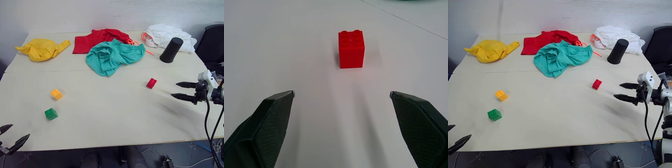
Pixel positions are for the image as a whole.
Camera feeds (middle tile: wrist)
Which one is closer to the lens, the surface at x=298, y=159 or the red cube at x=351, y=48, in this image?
The surface at x=298, y=159.
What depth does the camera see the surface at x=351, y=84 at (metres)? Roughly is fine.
0.18 metres.
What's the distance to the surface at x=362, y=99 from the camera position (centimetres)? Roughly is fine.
16 centimetres.
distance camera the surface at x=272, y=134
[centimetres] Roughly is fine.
7 centimetres.
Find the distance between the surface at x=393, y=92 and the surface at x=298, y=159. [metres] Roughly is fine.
0.10 metres.
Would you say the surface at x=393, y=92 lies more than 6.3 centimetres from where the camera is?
Yes.
